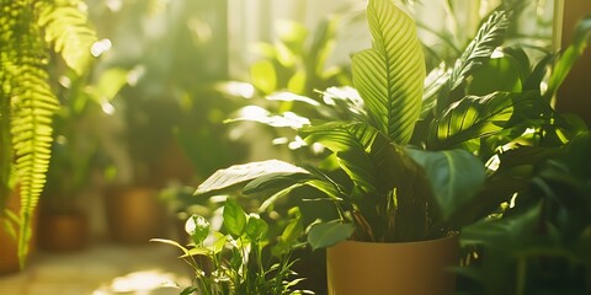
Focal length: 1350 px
[request] Longest visible extent of the pot rim near 410,242, in m? Format: JSON
[reply] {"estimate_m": 0.24}
[request] I'd like to know the width of the terracotta pot near 136,214. (in m) Format: JSON
[reply] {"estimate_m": 0.19}
[request] closer to camera: the terracotta pot near 136,214 or the broad tropical leaf near 245,175? Format: JSON
[reply] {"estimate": "broad tropical leaf"}
